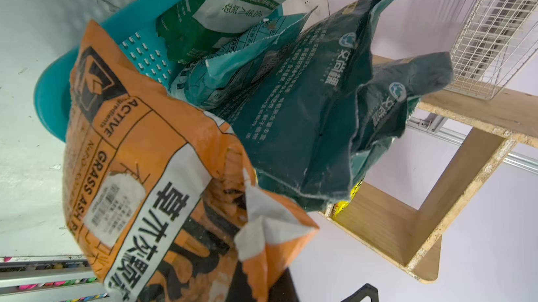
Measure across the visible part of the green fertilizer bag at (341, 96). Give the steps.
Physical span ≈ 12.1 cm
Edges: (296, 43), (386, 149)
Span in the image = sqrt((386 - 296)^2 + (149 - 43)^2) = 139 px
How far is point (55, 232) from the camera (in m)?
0.272
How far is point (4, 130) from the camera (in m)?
0.205
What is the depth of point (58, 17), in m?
0.207
